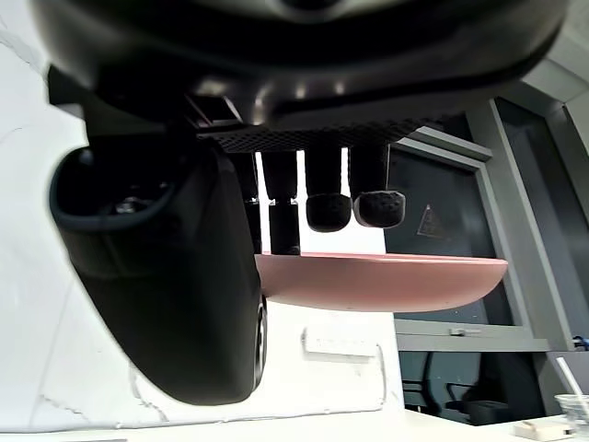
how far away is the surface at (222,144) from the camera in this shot About 0.085 meters from the camera.
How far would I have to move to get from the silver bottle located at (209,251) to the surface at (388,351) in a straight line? I can't tell, because I don't see any silver bottle.
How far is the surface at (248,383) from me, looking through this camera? It's 0.080 meters away.
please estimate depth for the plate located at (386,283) Maybe 0.101 meters.
